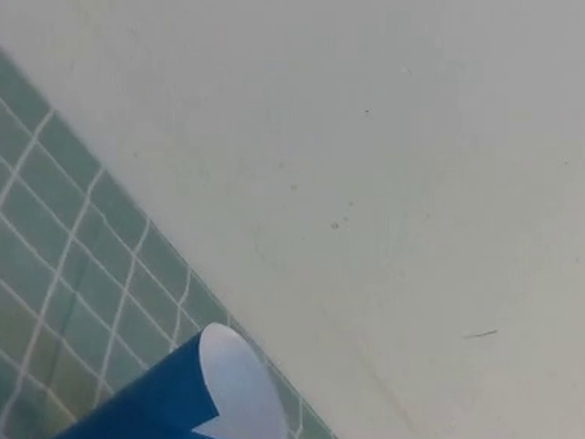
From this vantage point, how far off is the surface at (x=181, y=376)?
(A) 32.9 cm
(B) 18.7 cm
(A) 32.9 cm
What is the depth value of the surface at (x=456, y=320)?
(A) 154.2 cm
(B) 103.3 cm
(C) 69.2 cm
(C) 69.2 cm
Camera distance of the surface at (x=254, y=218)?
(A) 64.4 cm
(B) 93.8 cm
(A) 64.4 cm
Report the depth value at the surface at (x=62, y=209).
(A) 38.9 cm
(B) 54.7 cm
(B) 54.7 cm
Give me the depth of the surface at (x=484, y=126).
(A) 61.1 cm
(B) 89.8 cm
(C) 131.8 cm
(A) 61.1 cm
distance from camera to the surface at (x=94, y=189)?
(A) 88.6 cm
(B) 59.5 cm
(B) 59.5 cm
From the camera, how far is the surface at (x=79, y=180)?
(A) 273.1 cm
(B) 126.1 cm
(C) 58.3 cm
(C) 58.3 cm
